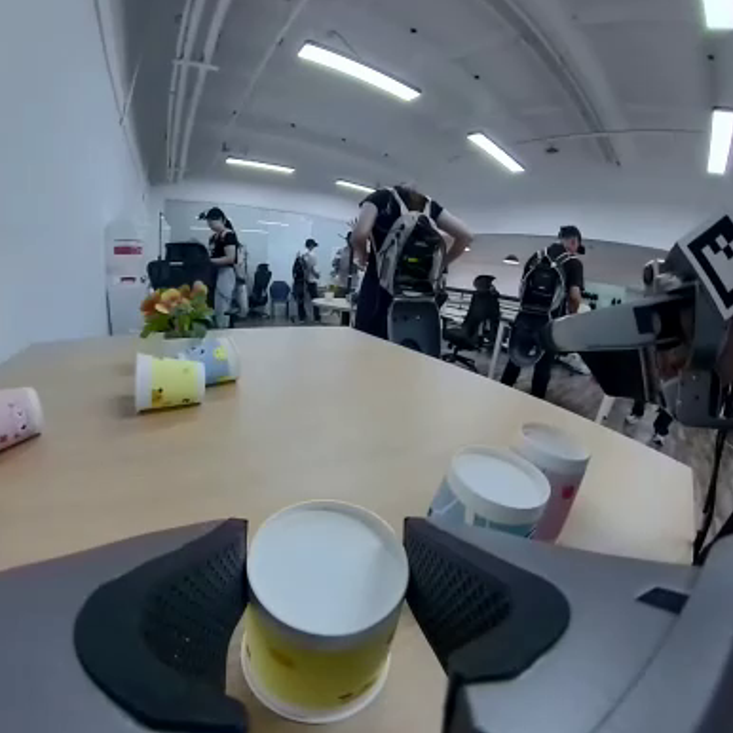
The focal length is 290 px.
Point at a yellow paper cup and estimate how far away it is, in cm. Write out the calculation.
Position in the image: (168, 384)
Edge pixels: (135, 382), (204, 382)
Apparent size = 204 - 135 = 69 px
Real size ≈ 8.2 cm
Depth = focal length × real size / apparent size = 290 × 8.2 / 69 = 34.5 cm
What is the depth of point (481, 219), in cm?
467.8
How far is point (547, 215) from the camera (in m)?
3.79
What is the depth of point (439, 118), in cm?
333.3
